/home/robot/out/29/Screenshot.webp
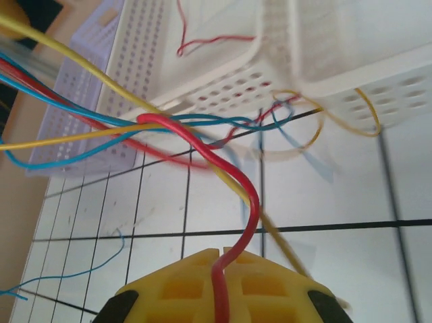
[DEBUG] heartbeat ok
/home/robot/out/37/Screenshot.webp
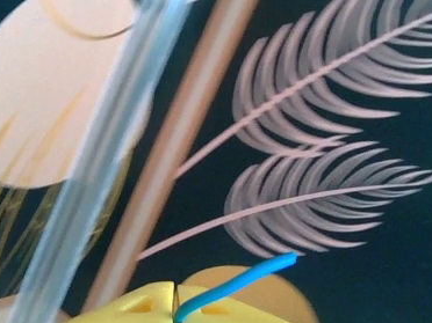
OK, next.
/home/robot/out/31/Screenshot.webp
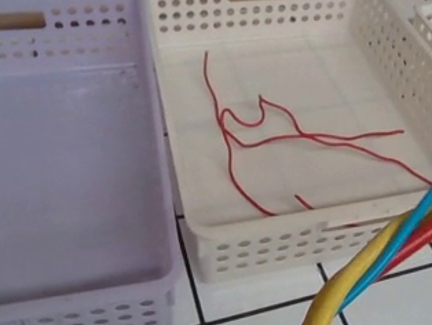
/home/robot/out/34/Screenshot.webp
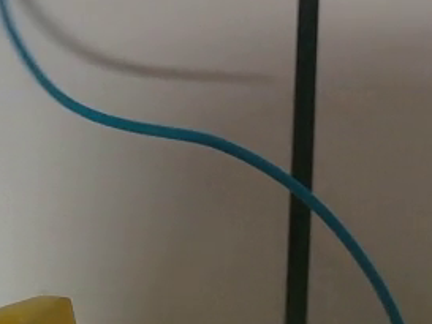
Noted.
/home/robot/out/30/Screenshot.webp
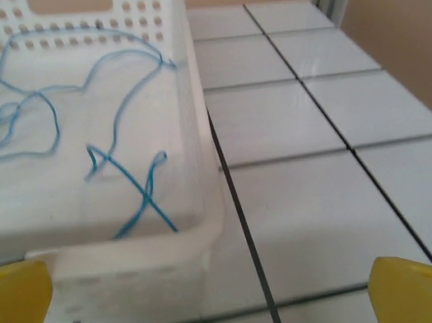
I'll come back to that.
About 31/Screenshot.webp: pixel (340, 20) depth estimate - 63.3 cm
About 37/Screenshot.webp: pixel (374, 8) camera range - 46.6 cm
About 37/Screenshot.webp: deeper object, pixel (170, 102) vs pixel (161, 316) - pixel (170, 102)
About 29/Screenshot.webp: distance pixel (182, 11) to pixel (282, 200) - 37.9 cm
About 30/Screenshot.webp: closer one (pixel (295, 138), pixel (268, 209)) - pixel (268, 209)
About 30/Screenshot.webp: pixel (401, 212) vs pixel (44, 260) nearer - pixel (44, 260)
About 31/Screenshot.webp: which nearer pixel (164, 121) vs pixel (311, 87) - pixel (164, 121)
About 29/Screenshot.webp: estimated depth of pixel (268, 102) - 25.9 cm
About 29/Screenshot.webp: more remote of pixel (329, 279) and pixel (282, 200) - pixel (282, 200)
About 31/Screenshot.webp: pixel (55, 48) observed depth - 56.8 cm
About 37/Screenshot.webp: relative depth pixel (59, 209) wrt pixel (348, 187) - 9.9 cm
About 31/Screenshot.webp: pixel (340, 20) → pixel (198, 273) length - 36.8 cm
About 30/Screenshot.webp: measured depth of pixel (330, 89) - 31.2 cm
